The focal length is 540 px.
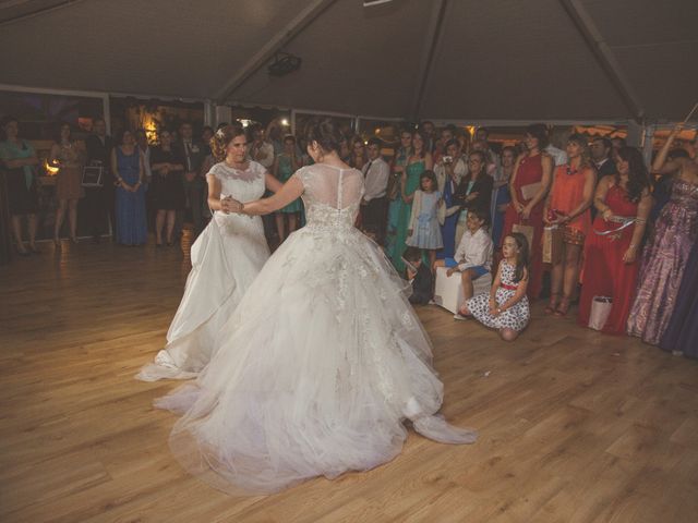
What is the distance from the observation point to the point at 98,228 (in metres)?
8.02

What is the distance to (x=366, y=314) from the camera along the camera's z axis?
2.77m

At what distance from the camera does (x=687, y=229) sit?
424 centimetres

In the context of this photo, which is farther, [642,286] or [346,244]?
[642,286]

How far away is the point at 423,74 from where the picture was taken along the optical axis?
9461mm

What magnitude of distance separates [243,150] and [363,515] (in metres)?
2.37

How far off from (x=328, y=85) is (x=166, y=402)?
24.2ft

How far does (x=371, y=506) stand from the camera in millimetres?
2186

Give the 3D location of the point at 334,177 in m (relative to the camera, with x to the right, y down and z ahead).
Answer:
(-0.07, -0.43, 2.74)

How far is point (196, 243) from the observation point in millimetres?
3516

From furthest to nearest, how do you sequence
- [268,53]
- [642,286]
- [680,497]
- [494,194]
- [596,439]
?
[268,53]
[494,194]
[642,286]
[596,439]
[680,497]

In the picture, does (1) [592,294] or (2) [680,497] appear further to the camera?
(1) [592,294]

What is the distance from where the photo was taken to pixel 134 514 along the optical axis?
6.88ft

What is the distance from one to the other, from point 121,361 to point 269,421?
5.31 feet

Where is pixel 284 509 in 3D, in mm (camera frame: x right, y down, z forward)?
(-258, 987, 2154)

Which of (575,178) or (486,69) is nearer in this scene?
(575,178)

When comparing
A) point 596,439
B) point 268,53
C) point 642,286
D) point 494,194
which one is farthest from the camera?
point 268,53

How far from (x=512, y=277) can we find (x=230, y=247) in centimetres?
235

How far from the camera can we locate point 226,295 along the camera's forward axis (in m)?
3.50

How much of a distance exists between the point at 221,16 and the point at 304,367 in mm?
5790

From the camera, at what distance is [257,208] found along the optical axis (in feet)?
9.52

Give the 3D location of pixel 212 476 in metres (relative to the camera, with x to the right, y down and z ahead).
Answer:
(-0.59, 0.93, 2.34)

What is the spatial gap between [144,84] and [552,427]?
7356 millimetres
